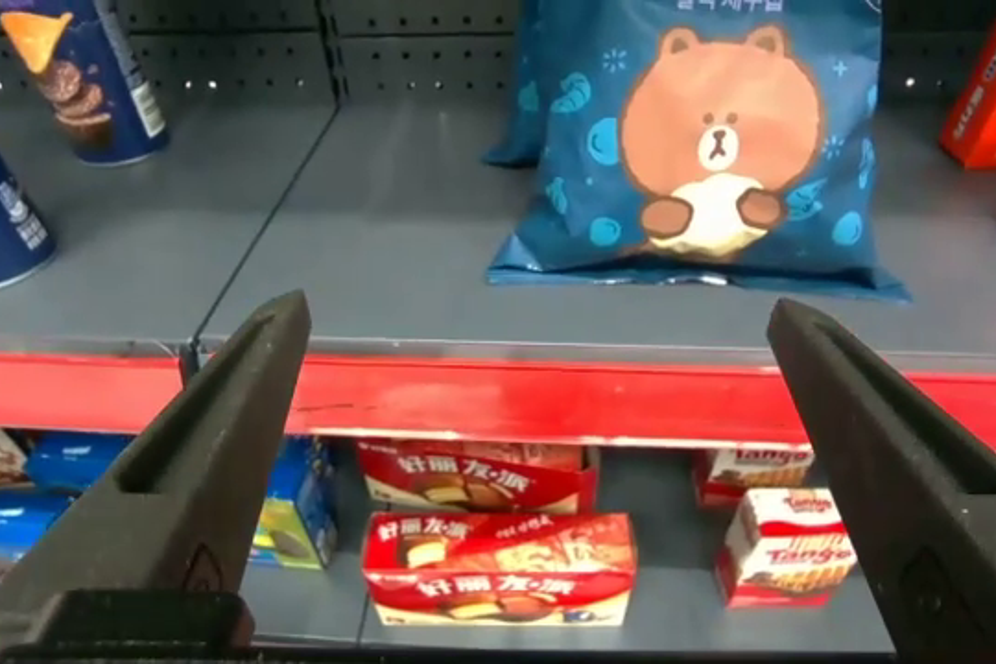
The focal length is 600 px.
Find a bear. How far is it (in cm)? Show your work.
Position in the image: (722, 113)
Opposite edges: (718, 41), (726, 260)
Size in pixels = sqrt((726 - 718)^2 + (260 - 41)^2) = 219 px
True size: about 9.5 cm
Depth = focal length * true size / size in pixels = 600 * 9.5 / 219 = 26.0 cm
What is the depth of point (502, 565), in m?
0.497
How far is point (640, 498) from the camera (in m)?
0.661
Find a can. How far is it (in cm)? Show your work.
Position in the image: (67, 35)
Opposite edges: (40, 91), (131, 53)
Size in pixels = sqrt((131 - 40)^2 + (91 - 53)^2) = 99 px
True size: about 6.3 cm
Depth = focal length * true size / size in pixels = 600 * 6.3 / 99 = 38.2 cm
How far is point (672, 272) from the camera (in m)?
0.308
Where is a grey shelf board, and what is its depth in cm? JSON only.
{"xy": [390, 227], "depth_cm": 36.7}
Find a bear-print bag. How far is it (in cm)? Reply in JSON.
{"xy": [707, 176], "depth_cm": 26.4}
